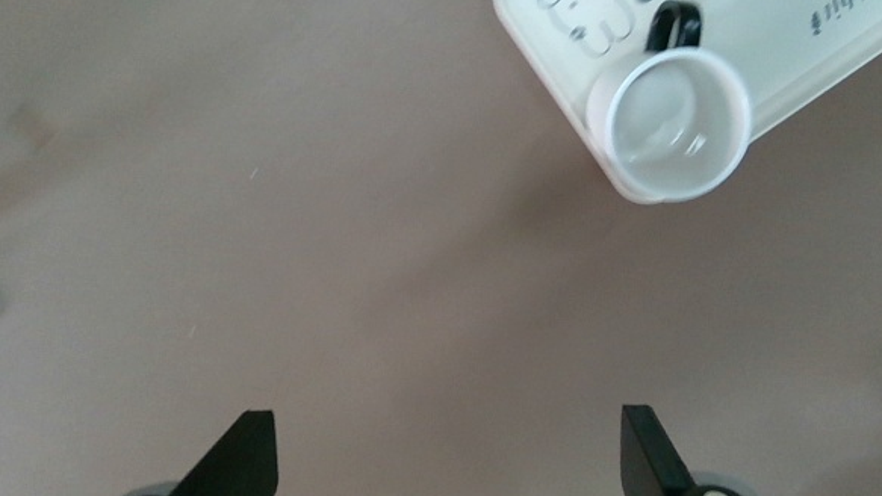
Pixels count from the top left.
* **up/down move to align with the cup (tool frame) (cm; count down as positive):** -9.9
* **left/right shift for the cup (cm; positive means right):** +15.1
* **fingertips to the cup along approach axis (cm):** 30.0
